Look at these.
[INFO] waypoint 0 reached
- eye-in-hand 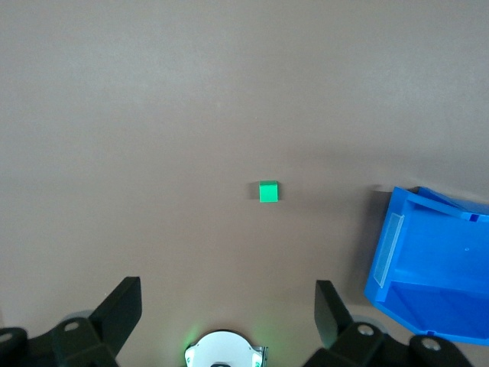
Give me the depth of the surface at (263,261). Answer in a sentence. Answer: It's roughly 65.3 centimetres from the lens.
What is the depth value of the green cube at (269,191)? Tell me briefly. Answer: Somewhere near 57.9 centimetres.
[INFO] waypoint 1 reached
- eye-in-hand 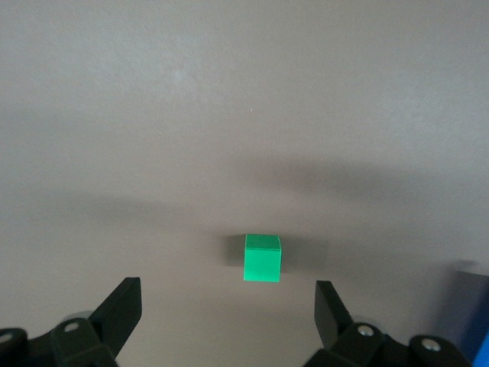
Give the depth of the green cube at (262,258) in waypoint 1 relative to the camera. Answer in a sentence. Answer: It's about 26.9 centimetres away.
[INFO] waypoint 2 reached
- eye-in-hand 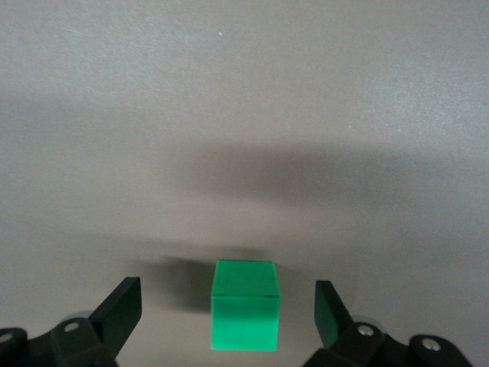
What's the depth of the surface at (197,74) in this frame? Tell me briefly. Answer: Maybe 14.9 centimetres.
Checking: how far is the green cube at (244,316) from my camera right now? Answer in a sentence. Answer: It's about 14.1 centimetres away.
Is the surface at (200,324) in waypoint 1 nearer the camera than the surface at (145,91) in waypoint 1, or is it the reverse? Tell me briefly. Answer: the surface at (145,91) in waypoint 1
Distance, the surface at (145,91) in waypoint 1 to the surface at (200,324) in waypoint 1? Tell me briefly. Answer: approx 25.2 centimetres
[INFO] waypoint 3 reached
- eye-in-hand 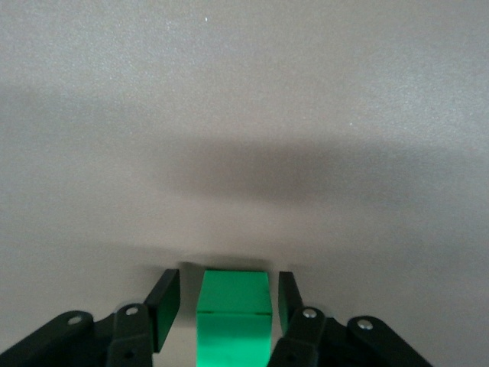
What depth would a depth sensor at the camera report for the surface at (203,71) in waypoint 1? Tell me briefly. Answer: Maybe 27.2 centimetres.
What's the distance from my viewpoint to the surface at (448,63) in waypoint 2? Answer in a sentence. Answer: The surface at (448,63) in waypoint 2 sits about 14.7 centimetres away.
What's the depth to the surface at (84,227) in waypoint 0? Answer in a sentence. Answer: The camera is 64.9 centimetres from the surface at (84,227) in waypoint 0.
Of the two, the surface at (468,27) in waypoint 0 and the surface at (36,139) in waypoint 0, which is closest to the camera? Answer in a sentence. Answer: The surface at (468,27) in waypoint 0 is nearer.
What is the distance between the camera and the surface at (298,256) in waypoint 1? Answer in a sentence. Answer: It's 30.8 centimetres away.
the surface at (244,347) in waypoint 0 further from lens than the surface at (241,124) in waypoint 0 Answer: yes
